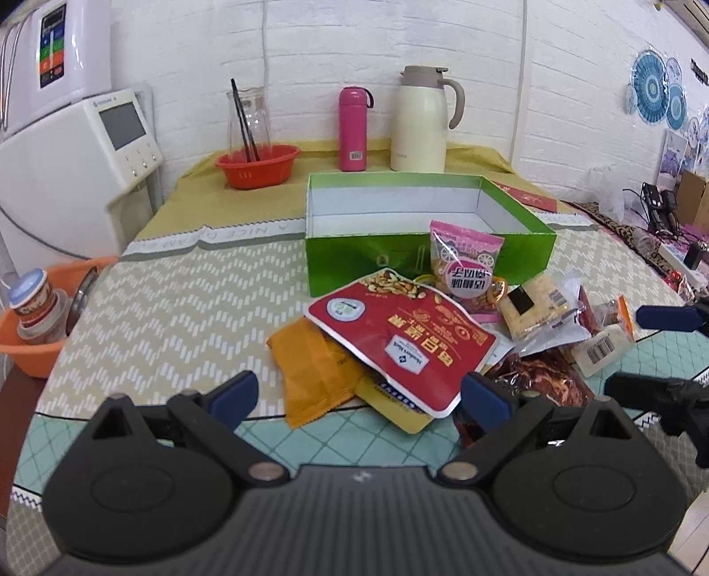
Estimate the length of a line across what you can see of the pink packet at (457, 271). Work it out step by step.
Actual size ≈ 5.7 cm
Edge pixels: (432, 270), (492, 273)
Size in the image = √((492 - 432)² + (273 - 270)²) = 60 px
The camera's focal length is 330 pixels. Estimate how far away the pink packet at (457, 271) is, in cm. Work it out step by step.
Depth = focal length × actual size / size in the image = 330 × 5.7 / 60 = 31.4 cm
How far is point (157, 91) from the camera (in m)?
0.564
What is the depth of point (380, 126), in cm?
74.7
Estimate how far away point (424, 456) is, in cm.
20.2
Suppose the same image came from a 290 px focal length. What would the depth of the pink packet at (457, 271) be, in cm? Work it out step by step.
Depth = focal length × actual size / size in the image = 290 × 5.7 / 60 = 27.6 cm
